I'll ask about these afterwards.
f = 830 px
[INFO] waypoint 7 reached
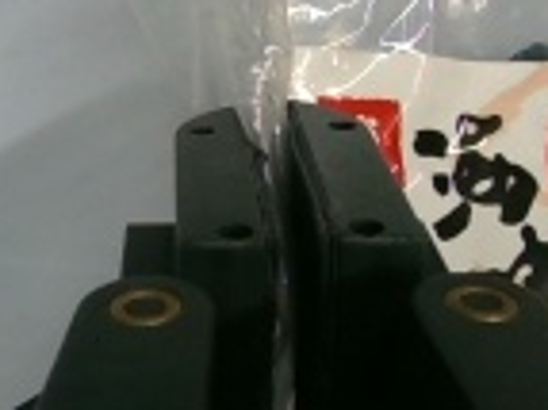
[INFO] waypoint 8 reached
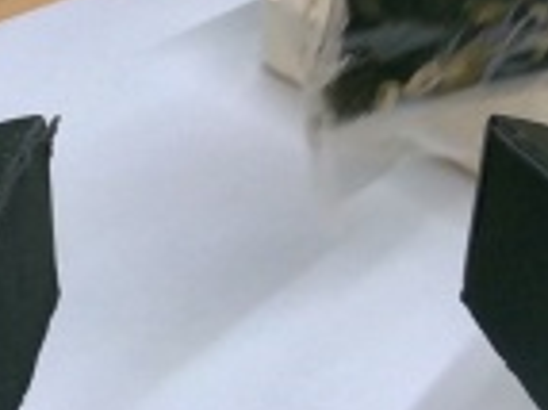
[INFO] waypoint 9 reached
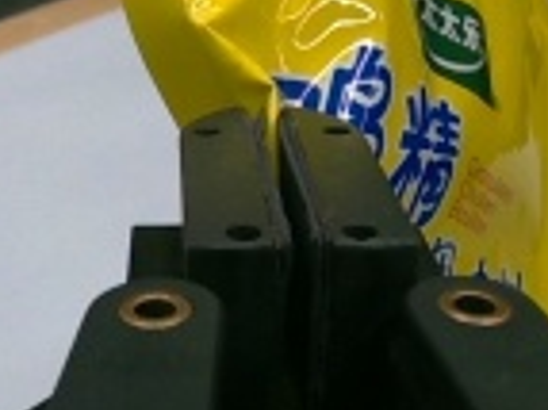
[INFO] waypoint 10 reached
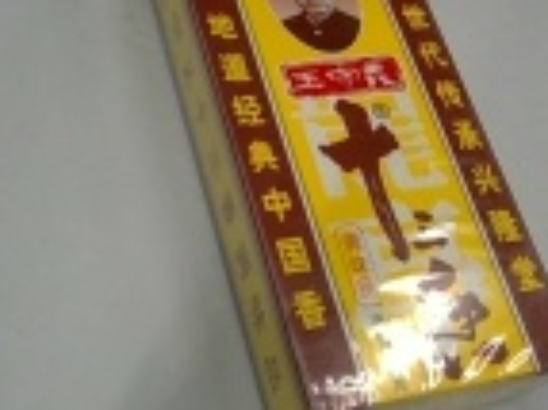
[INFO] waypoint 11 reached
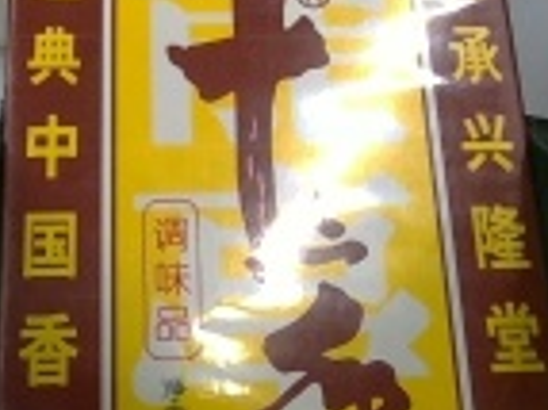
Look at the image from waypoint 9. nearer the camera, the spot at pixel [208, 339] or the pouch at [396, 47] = The spot at pixel [208, 339].
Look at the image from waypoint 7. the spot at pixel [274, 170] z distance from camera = 10.7 cm.
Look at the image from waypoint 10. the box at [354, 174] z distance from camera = 17.4 cm.
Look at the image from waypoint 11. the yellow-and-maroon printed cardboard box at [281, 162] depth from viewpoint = 9.4 cm.
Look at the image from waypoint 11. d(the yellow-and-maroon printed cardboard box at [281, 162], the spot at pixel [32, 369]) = 3.5 cm.
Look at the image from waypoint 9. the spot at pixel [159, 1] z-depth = 13.1 cm.
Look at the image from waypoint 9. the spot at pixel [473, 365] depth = 6.9 cm.
